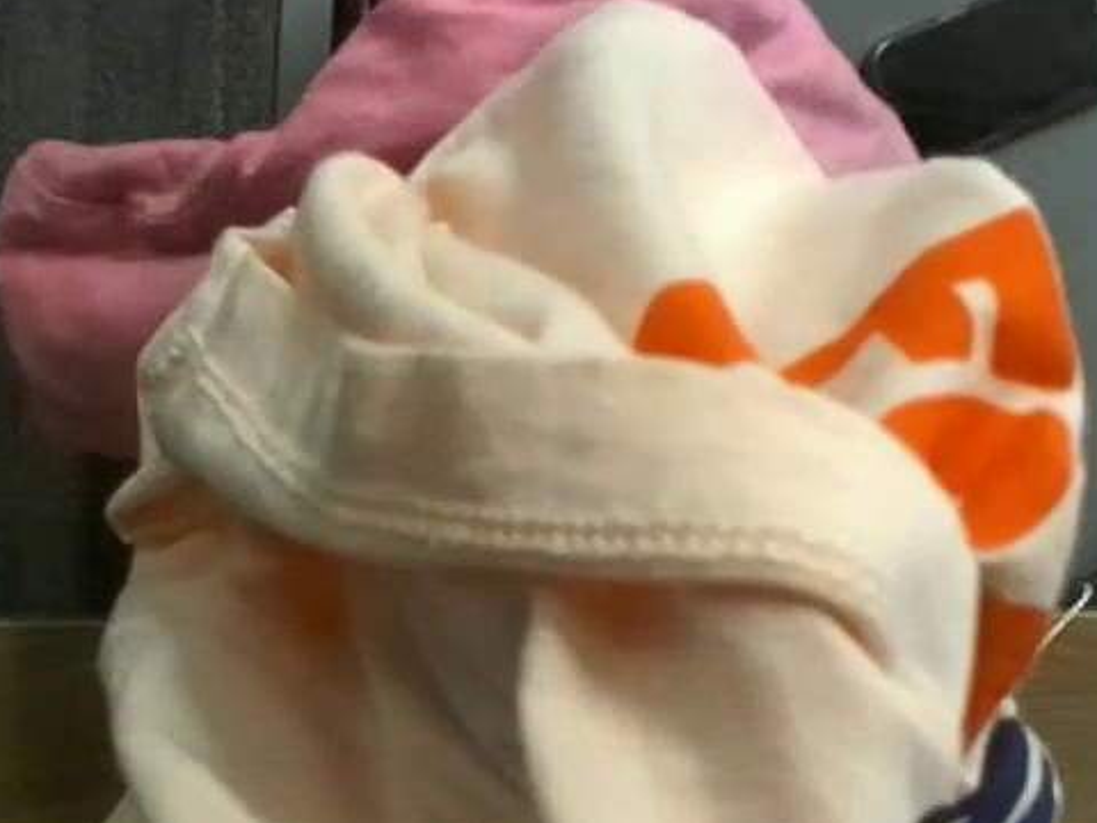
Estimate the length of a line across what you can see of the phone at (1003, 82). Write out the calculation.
Physical size ≈ 7.9 cm
Endpoints: (971, 5), (1025, 136)
Size in the image = √((1025 - 971)² + (136 - 5)²) = 142 px
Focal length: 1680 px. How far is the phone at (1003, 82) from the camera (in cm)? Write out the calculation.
Depth = focal length · physical size / size in the image = 1680 · 7.9 / 142 = 93.5 cm
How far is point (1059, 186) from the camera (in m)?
0.982
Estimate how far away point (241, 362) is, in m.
0.168
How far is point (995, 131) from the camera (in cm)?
95.5
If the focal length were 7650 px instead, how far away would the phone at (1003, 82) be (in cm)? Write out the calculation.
Depth = focal length · physical size / size in the image = 7650 · 7.9 / 142 = 425.6 cm
